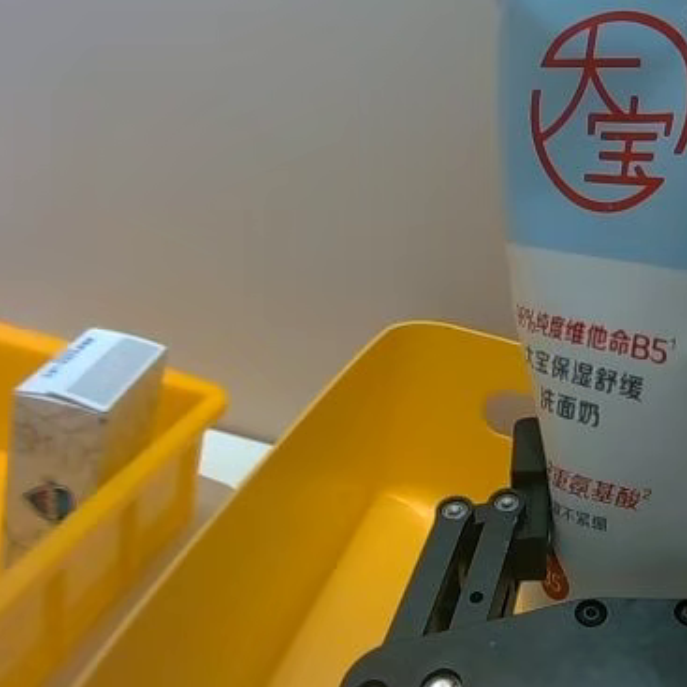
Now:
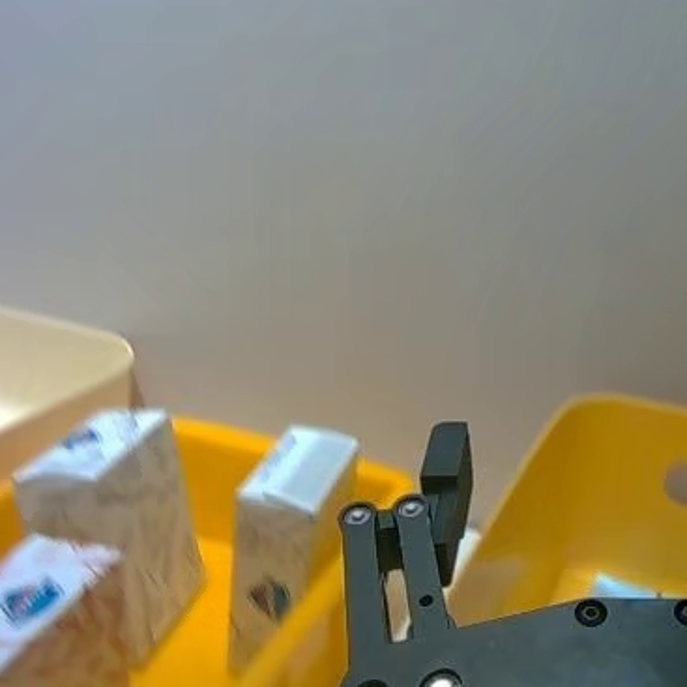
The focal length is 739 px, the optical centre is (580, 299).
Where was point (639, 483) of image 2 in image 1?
[458, 410]
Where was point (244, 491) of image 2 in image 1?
[25, 390]
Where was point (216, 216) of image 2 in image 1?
[15, 96]
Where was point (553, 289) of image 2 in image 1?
[387, 212]
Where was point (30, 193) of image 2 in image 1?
out of view
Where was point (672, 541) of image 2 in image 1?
[487, 467]
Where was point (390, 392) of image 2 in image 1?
[209, 304]
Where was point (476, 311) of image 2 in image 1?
[306, 228]
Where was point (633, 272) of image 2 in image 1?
[469, 203]
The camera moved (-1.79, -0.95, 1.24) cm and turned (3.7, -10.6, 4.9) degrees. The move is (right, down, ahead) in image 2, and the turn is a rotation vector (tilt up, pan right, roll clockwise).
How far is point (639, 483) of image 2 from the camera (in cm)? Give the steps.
In image 1: (458, 410)
Lens distortion: small
Corrected for the turn = (458, 410) rotated by (-3.7, 10.6, -4.9) degrees = (607, 462)
Shift in x = 607 − 639 = -32 px
Pixels from centre = 607 − 580 = 27 px
Depth = (focal length × move right − pixels from centre × move ahead) ÷ shift = (739 × (-1.79) − 27 × 1.24) ÷ (-32) = (-1322.81 − 33.48) ÷ (-32) = -1356.29 ÷ (-32) = 42.4 cm
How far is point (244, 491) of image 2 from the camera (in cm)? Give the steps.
In image 1: (25, 390)
Lens distortion: too large to triangulate
Estimated depth ≈ 30.9 cm
